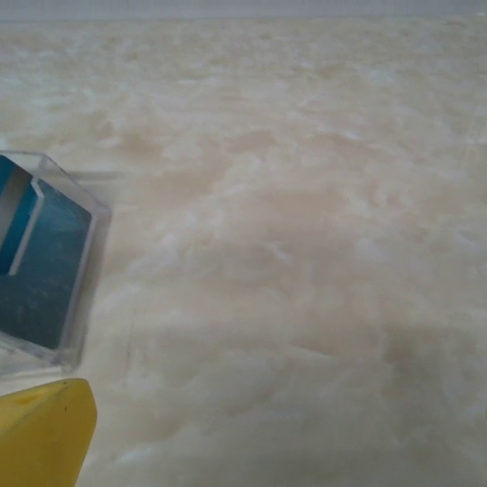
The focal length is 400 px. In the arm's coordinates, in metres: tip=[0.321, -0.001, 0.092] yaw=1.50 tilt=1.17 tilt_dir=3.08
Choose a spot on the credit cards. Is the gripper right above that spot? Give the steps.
Credit cards: pixel (37, 264)
Going straight down, the gripper lands at: (294, 476)
Error right in the image ≈ -0.119 m
Error up in the image ≈ 0.081 m
Image right, in the arm's axes = (cos(yaw), sin(yaw)) = (cos(1.50), sin(1.50)) = (0.071, 0.997)
Image up, in the arm's axes = (-sin(yaw), cos(yaw)) = (-0.997, 0.071)
Move = error right * image right + error up * image up = -0.119 * (0.071, 0.997) + 0.081 * (-0.997, 0.071) = (-0.089, -0.113) m
Target = tip + move = (0.321, -0.001) + (-0.089, -0.113) = (0.232, -0.114) m
Distance to move = sqrt((-0.089)^2 + (-0.113)^2) = 0.144 m
Lined up (within 0.02 m)? 0.144 >= 0.02, so no
